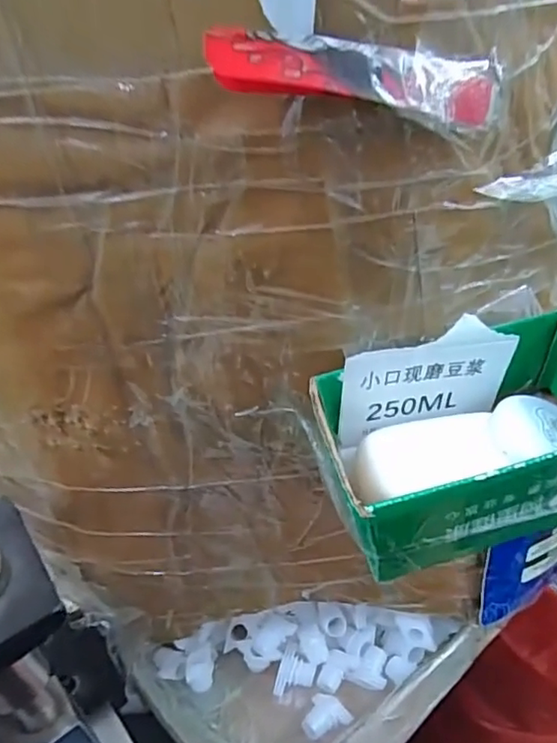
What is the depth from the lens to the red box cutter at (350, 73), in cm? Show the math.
Edges: (203, 54), (496, 97)
True size across the line of sight ≈ 11.6 cm
Size in pixels = √((496 - 203)² + (97 - 54)²) = 296 px
Focal length ≈ 600 px
Depth = focal length · true size / size in pixels = 600 · 11.6 / 296 = 23.5 cm
